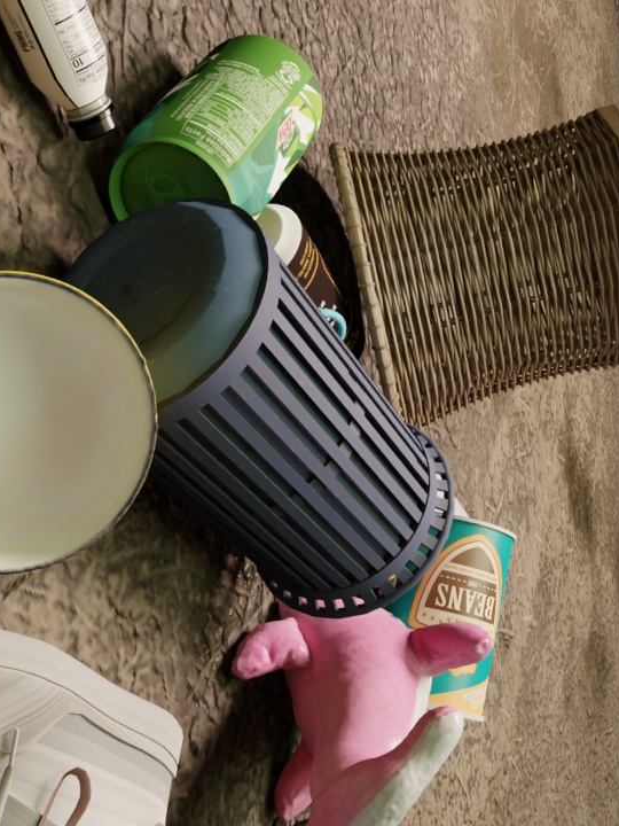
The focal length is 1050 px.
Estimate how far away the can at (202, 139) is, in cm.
60.8
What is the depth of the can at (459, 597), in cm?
82.6
